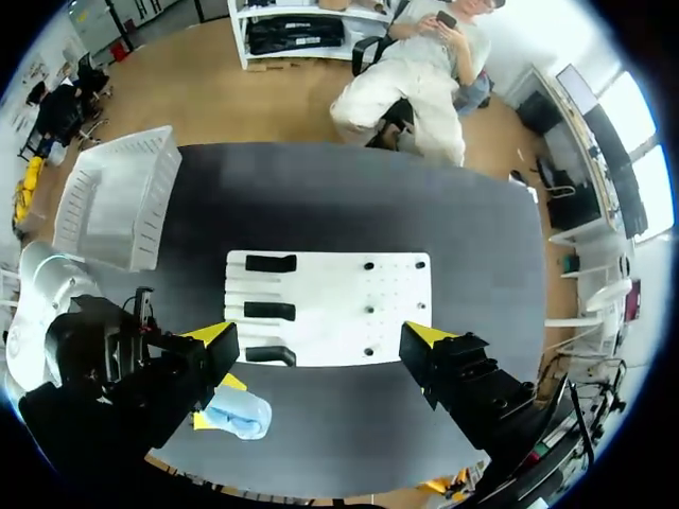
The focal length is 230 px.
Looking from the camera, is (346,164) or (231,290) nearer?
(231,290)

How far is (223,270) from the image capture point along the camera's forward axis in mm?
302

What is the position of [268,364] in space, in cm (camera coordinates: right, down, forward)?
(-8.1, 16.4, 27.7)

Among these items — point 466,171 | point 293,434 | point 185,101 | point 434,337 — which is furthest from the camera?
point 185,101

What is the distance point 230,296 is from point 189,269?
85mm

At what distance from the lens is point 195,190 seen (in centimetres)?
32.5

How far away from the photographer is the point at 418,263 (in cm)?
31.1

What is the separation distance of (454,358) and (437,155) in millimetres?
994

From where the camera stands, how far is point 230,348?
10.1 cm

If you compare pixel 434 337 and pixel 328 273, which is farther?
pixel 328 273

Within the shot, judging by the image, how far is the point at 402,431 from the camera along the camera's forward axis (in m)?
0.263

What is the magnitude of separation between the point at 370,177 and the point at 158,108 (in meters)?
2.049

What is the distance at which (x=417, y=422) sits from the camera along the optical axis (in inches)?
10.51

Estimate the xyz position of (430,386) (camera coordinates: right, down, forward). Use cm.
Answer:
(4.0, 5.4, 6.9)

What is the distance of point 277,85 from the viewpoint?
1310mm

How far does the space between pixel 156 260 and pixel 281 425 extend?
1.084ft

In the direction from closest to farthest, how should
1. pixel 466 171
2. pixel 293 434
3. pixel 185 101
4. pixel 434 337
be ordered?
pixel 434 337
pixel 293 434
pixel 466 171
pixel 185 101

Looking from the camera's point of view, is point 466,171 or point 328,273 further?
point 466,171

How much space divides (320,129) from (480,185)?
1117 millimetres

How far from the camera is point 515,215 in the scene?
362mm

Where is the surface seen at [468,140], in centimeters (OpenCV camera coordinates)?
(106.9, -81.1, 131.5)

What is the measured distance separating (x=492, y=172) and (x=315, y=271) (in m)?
1.719

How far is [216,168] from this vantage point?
1.101 feet
